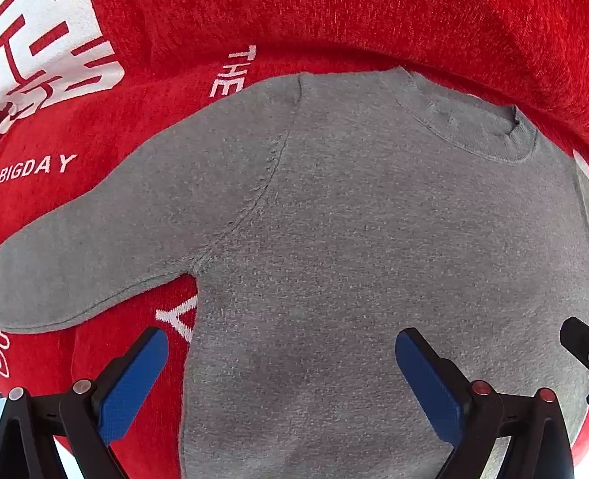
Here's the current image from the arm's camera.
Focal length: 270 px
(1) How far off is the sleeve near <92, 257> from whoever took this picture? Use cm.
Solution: 19.3 cm
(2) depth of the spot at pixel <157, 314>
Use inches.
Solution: 6.7 in
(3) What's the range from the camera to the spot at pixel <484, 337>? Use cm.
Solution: 14.5 cm
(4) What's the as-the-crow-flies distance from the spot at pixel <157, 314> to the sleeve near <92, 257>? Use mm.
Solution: 95 mm
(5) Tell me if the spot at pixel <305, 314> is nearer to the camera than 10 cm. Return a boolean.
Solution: false
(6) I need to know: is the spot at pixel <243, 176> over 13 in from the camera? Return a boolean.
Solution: false
